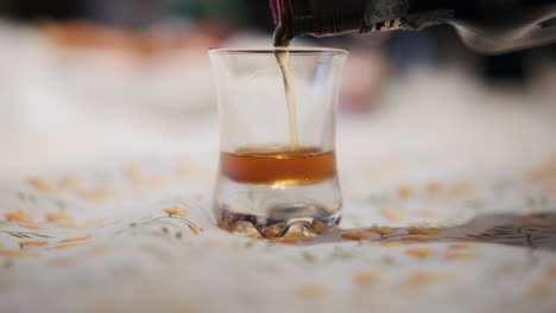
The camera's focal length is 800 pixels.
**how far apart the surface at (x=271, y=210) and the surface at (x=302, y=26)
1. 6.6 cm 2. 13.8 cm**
1. 6.6 cm

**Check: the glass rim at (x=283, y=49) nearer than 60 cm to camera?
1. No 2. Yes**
2. Yes

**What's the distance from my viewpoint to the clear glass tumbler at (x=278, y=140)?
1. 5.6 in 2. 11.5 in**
2. 11.5 in

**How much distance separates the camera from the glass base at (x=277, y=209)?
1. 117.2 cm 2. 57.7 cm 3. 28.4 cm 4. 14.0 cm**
3. 28.4 cm

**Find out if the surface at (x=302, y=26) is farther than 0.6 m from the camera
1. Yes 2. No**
2. No

